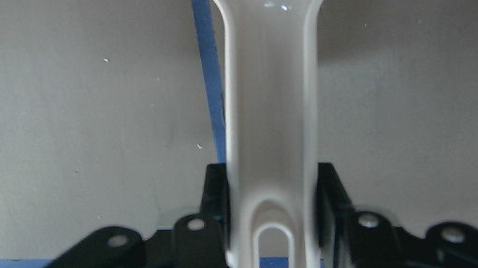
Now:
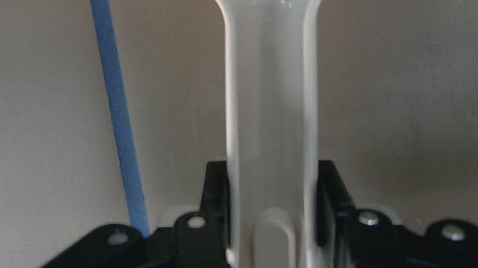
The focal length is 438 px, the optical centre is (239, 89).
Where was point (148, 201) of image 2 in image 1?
out of view
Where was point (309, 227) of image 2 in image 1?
moved
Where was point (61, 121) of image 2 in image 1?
out of view
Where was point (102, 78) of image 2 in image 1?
out of view
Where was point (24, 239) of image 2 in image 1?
out of view
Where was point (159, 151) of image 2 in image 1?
out of view
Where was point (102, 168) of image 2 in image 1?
out of view
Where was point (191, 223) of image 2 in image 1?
on the gripper
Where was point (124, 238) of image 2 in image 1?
on the gripper
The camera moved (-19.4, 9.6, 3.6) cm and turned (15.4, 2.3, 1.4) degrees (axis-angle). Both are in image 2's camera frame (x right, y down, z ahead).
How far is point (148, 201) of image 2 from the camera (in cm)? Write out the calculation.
In image 1: out of view, so can't triangulate
Depth by eye ~ 23.2 cm
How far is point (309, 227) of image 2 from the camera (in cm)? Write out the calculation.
In image 1: it moved, so can't triangulate
Depth by eye ~ 15.0 cm
